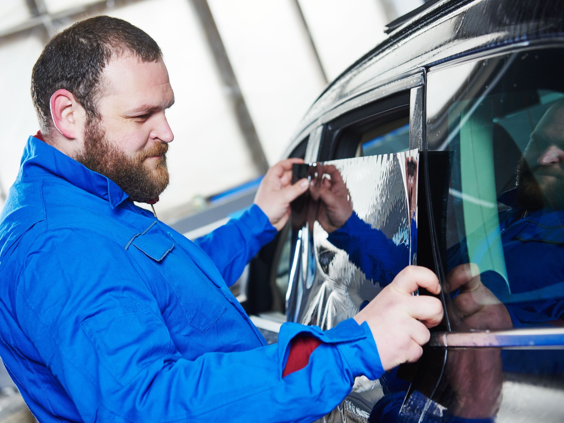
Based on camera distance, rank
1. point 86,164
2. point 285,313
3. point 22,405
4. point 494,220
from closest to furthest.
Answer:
point 494,220
point 86,164
point 285,313
point 22,405

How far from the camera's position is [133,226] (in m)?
1.16

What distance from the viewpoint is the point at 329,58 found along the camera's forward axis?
672 centimetres

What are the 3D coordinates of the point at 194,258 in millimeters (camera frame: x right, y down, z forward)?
(-233, 125, 1279)

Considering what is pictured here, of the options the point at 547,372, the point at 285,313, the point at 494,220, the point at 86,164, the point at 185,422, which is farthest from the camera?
the point at 285,313

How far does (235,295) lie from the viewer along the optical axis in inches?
136

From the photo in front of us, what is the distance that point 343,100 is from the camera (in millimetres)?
1439

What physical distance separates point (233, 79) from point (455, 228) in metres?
5.88

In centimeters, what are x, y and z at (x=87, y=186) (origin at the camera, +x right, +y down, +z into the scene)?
(-47, -6, 116)

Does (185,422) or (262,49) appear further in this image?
(262,49)

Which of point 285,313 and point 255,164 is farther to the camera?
point 255,164

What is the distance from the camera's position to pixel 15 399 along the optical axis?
17.2ft

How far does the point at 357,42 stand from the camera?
666cm

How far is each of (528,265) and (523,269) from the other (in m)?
0.02

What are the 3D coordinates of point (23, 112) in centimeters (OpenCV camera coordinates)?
(-313, -120, 584)

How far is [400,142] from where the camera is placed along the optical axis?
7.65 ft

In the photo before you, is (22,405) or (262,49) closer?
(22,405)

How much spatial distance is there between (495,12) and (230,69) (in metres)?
5.92

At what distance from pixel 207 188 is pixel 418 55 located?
561 centimetres

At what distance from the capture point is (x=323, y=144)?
1.57m

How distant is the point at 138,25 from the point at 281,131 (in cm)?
226

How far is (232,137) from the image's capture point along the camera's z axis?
21.5 feet

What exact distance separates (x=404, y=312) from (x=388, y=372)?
0.19 metres
